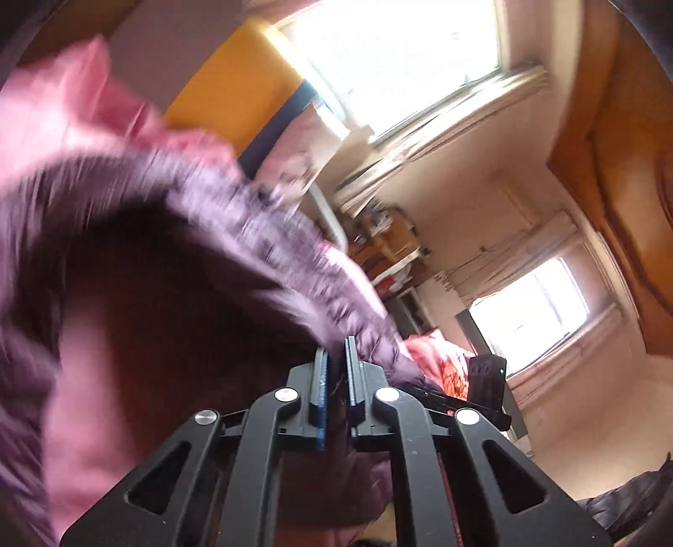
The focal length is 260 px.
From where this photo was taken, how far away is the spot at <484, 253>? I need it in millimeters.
around 2824 millimeters
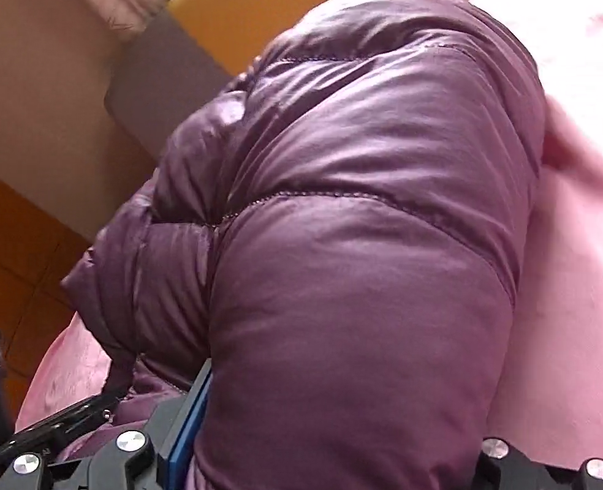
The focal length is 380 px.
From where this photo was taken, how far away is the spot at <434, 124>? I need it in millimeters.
around 91 millimeters
